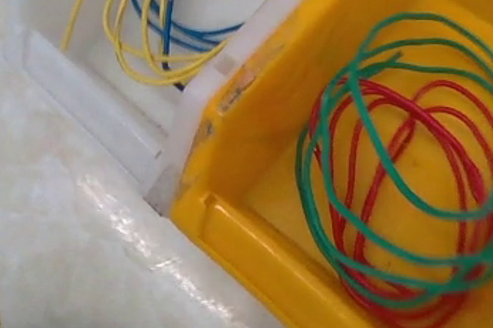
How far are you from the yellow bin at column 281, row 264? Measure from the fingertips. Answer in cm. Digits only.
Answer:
11.5
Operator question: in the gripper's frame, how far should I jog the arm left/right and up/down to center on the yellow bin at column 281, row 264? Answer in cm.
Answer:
right 1.3 and down 7.3
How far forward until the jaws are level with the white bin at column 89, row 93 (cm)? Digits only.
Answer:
15.4
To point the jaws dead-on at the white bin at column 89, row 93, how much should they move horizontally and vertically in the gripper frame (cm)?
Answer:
left 6.9 and down 3.6
